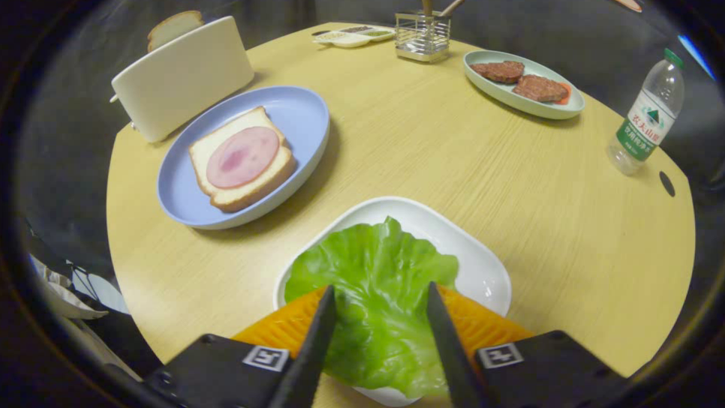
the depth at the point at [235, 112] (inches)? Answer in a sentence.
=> Looking through the camera, the point at [235, 112] is about 11 in away.
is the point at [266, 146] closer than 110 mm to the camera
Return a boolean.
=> False
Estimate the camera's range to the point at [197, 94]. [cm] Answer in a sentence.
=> In this image, the depth of the point at [197, 94] is roughly 28 cm.
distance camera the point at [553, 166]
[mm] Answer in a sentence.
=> From the lens, the point at [553, 166] is about 209 mm away.
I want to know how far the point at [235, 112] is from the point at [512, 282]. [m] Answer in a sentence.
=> The real-world distance between the point at [235, 112] and the point at [512, 282] is approximately 0.38 m.
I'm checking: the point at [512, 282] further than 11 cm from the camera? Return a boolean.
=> True
